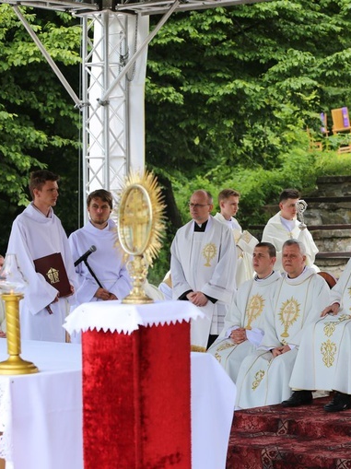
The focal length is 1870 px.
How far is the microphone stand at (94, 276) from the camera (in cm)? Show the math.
Opposite edges: (84, 260), (102, 288)
Physical span ≈ 24.3 cm
Span in pixels = √((102 − 84)² + (288 − 260)²) = 33 px
Depth = focal length × physical span ÷ span in pixels = 1870 × 24.3 ÷ 33 = 1377.0 cm
